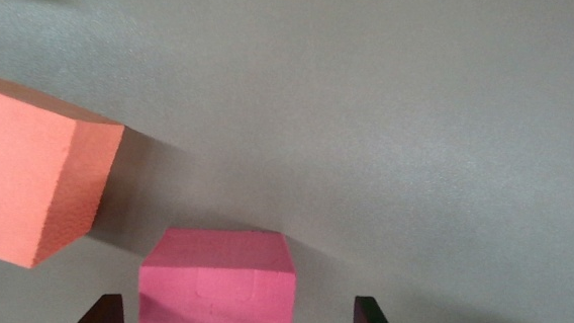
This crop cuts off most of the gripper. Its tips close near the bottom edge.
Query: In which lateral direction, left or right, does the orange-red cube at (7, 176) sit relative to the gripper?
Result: Left
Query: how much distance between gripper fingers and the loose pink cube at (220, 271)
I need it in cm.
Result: Approximately 3 cm
